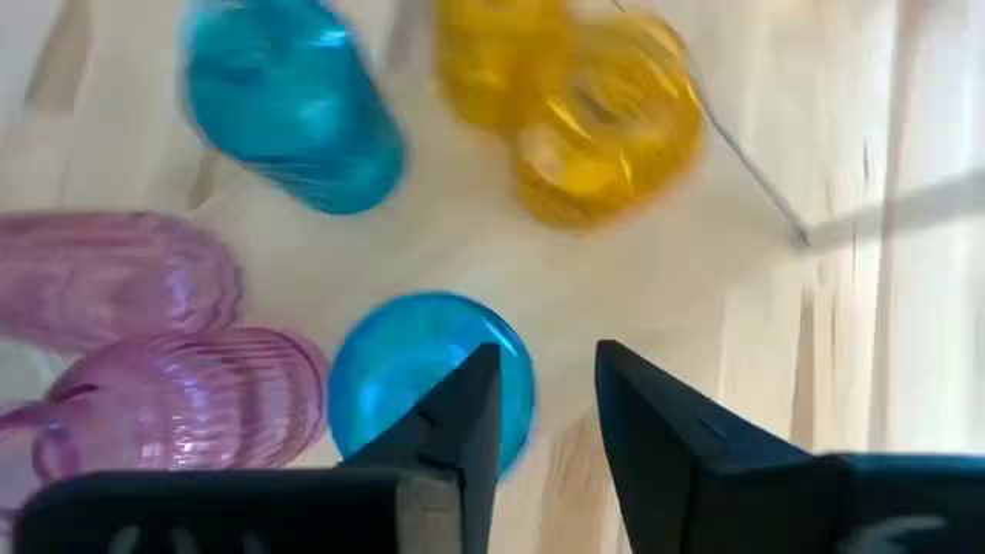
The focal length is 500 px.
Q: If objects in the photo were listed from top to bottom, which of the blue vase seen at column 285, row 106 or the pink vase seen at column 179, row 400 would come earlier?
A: the blue vase
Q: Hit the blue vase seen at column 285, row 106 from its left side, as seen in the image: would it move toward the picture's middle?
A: yes
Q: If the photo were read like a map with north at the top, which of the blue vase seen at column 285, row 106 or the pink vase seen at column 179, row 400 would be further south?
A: the pink vase
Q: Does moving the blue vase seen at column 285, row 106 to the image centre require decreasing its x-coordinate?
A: no
